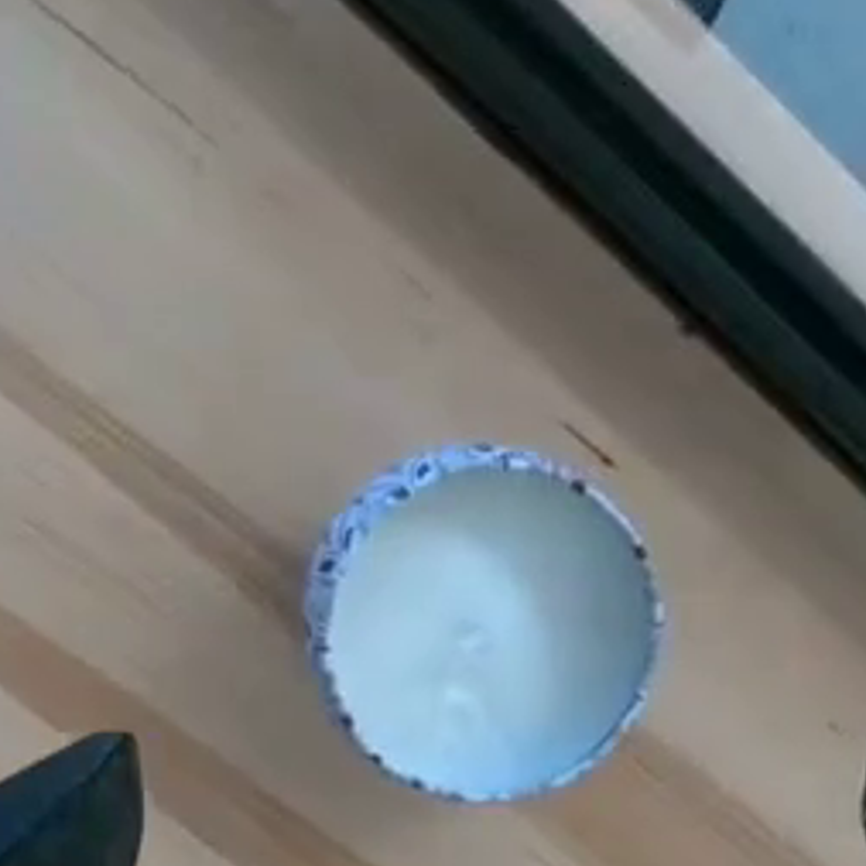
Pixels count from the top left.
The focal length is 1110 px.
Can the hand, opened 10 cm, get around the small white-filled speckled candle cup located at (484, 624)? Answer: yep
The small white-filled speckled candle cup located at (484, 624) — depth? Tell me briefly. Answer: Its depth is about 19.4 cm.
